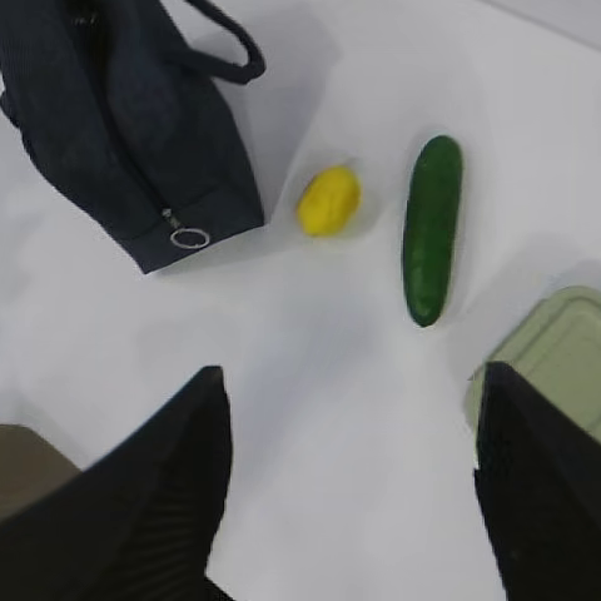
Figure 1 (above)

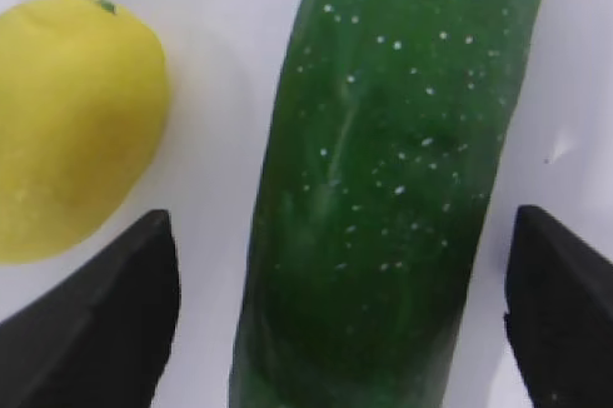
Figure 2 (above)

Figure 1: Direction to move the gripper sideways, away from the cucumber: left.
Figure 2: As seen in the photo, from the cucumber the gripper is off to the left.
